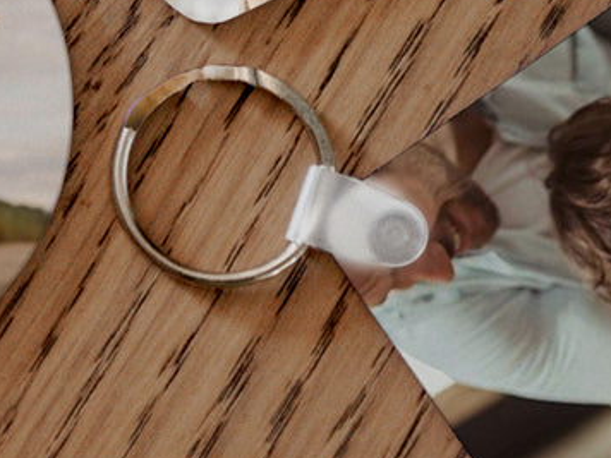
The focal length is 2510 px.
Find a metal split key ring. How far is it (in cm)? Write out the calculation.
Pixel: (134, 136)
Edge pixels: (193, 282), (225, 64)
Apparent size = √((225 − 193)² + (282 − 64)²) = 220 px
Real size ≈ 2.3 cm
Distance from the camera = focal length × real size ÷ apparent size = 2510 × 2.3 ÷ 220 = 26.2 cm
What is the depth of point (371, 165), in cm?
26.8
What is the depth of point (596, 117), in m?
0.267
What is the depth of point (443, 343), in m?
0.264
